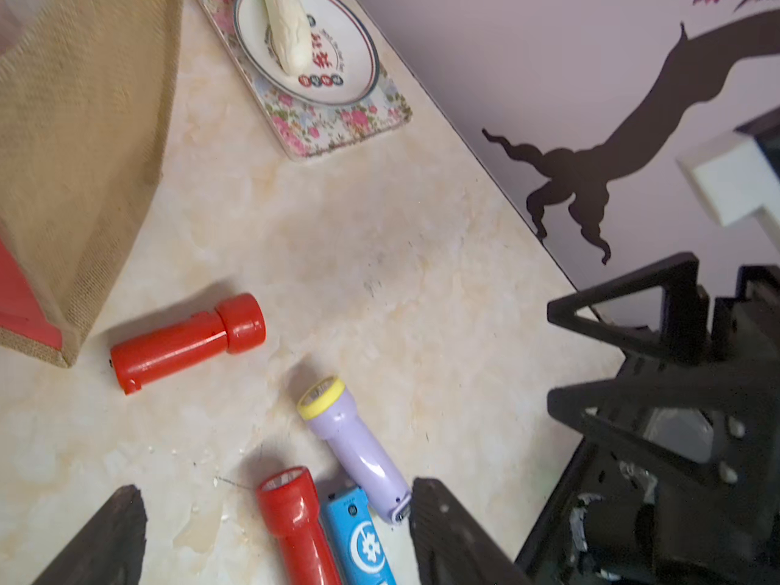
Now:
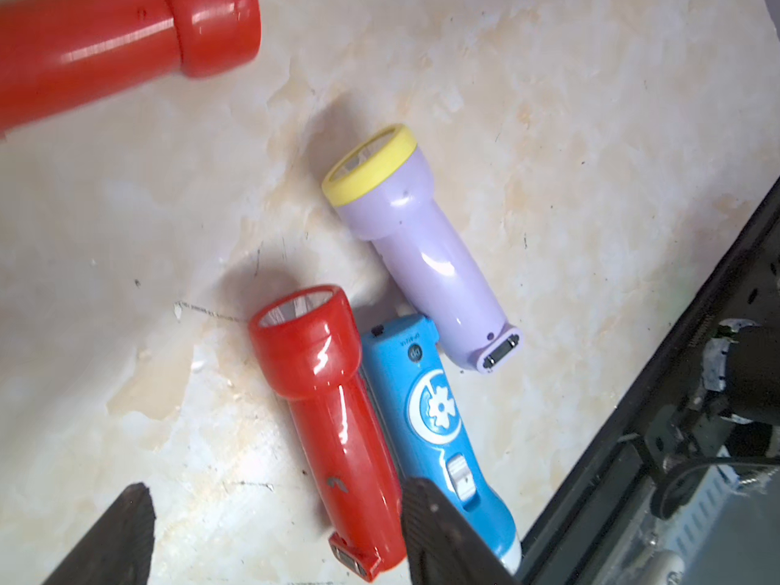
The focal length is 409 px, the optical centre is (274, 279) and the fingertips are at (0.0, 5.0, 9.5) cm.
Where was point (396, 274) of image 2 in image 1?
[341, 460]
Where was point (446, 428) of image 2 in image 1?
[375, 562]
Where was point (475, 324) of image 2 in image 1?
[388, 492]
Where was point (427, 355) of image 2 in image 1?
[360, 512]
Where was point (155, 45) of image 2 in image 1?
[216, 342]
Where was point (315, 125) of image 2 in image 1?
[293, 371]
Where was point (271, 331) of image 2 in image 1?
[268, 493]
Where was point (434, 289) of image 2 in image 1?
[362, 469]
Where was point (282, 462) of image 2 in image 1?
out of view
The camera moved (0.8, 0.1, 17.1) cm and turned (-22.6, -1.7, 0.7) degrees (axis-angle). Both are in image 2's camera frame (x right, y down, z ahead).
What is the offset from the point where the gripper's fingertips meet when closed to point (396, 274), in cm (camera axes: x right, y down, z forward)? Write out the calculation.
Same point in image 1: (341, 460)
Lens distortion: small
With the camera's turn undone = (341, 460) rotated by (22.6, 1.7, -0.7) degrees = (348, 288)
Shift in x = 348 - 396 = -48 px
Pixels from centre = 348 - 274 = 74 px
Depth = (focal length * move right - pixels from centre * move ahead) / shift = (409 * 0.8 - 74 * 17.1) / (-48) = (327.2 - 1265.4) / (-48) = -938.2 / (-48) = 19.5 cm
Right of the camera = (x - centre x) * depth / focal length = (396 - 274) * 19.5 / 409 = 5.8 cm
Down from the camera = (y - centre y) * depth / focal length = (274 - 279) * 19.5 / 409 = -0.2 cm
Offset = (right, down, depth) - fingertips = (5.8, -0.2, 19.5) - (0.0, 5.0, 9.5) = (5.8, -5.2, 10.0) cm
Would the fingertips close on that exact spot? no
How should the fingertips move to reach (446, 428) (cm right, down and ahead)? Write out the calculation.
Same point in image 1: (375, 562)
Lens distortion: small
With the camera's turn undone = (375, 562) rotated by (22.6, 1.7, -0.7) degrees = (373, 367)
Shift in x = 373 - 446 = -73 px
Pixels from centre = 373 - 274 = 99 px
Depth = (focal length * move right - pixels from centre * move ahead) / shift = (409 * 0.8 - 99 * 17.1) / (-73) = (327.2 - 1692.9) / (-73) = -1365.7 / (-73) = 18.7 cm
Right of the camera: about 7.9 cm
Down from the camera: about 6.4 cm
Offset = (right, down, depth) - fingertips = (7.9, 6.4, 18.7) - (0.0, 5.0, 9.5) = (7.9, 1.4, 9.2) cm
Would the fingertips close on that exact spot? no
